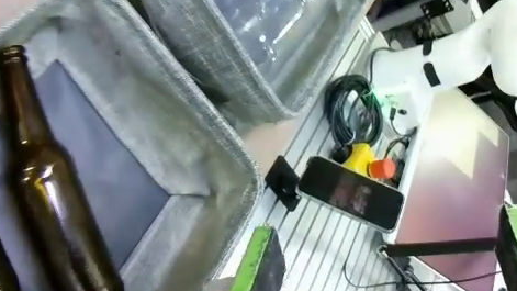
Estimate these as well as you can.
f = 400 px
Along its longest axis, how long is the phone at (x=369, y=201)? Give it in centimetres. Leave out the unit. 15.9
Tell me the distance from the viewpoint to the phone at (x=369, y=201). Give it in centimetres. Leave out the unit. 59.1
